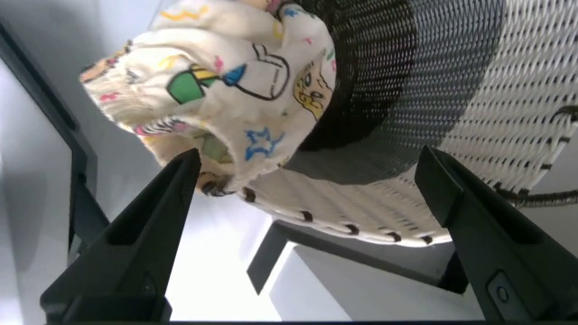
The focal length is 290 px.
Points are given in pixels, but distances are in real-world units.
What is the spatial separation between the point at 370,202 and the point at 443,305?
697 mm

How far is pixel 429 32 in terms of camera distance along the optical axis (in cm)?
53.6

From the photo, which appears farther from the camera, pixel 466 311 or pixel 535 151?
pixel 466 311

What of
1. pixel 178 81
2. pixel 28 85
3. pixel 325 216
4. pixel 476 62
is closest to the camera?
pixel 178 81

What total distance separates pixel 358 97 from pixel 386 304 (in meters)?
0.434

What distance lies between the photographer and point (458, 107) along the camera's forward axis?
0.431 metres

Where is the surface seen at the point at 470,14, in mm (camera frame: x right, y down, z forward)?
(301, -239, 469)

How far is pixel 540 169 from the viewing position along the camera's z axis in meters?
0.282

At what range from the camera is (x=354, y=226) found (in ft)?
0.728

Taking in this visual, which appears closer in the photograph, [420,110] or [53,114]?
[53,114]

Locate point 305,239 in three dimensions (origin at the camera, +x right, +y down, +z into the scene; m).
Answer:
(0.048, 0.191, 0.715)

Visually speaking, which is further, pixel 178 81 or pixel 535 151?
pixel 535 151

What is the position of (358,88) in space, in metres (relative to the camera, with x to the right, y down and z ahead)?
(0.161, -0.165, 0.653)

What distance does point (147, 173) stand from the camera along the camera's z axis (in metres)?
0.565

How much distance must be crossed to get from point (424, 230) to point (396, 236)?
3.5 centimetres

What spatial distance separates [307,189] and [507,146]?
246mm

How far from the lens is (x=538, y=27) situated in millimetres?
398

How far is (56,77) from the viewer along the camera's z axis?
18.42 inches

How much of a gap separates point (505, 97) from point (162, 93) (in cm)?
43.0

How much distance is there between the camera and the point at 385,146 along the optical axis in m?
0.479

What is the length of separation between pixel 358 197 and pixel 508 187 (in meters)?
0.146

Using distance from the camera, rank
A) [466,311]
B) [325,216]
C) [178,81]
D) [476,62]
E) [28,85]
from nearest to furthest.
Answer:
[178,81]
[325,216]
[28,85]
[476,62]
[466,311]

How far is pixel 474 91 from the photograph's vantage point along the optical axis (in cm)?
42.8
